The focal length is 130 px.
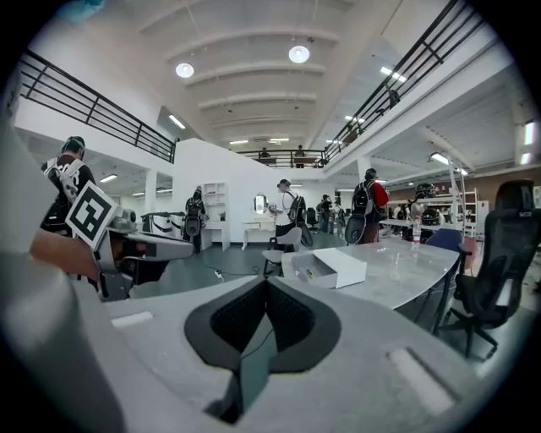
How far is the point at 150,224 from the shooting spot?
2395mm

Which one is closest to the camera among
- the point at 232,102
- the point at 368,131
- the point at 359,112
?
the point at 368,131

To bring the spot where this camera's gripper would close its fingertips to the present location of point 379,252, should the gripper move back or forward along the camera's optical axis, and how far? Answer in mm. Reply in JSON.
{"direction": "forward", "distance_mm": 568}

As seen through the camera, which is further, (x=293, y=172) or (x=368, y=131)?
(x=293, y=172)

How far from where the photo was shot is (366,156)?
2.583m

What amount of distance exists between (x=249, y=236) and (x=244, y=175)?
179.1cm

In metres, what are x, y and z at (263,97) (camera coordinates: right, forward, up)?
(-0.188, 4.345, 4.976)

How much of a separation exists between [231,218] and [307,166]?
4.057 metres

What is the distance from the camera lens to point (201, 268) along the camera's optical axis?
7.304 feet

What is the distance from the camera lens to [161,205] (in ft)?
14.061

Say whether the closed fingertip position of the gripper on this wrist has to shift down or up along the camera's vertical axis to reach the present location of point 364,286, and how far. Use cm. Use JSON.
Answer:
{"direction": "down", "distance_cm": 22.9}

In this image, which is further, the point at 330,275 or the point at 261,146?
the point at 261,146

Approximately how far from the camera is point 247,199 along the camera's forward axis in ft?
11.998

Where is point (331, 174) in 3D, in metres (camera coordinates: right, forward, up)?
(2.468, 4.485, 1.495)

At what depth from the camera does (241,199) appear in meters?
3.646

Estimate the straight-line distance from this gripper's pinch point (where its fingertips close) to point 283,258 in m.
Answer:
0.724

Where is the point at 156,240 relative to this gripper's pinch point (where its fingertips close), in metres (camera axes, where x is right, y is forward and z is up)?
(-0.144, 0.032, 0.016)

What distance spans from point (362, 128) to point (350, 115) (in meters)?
2.918

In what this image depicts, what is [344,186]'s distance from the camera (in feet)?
17.261

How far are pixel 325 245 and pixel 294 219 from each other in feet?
7.052

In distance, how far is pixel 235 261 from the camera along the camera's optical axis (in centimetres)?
252.8

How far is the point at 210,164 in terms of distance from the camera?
11.676 ft

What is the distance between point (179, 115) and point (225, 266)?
221.30 inches

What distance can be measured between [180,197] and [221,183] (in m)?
1.451

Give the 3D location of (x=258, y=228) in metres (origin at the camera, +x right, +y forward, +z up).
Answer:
(-0.261, 3.456, -0.422)

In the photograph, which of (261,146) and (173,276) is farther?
(261,146)

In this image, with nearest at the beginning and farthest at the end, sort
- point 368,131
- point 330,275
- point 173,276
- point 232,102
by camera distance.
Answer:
point 330,275 < point 173,276 < point 368,131 < point 232,102
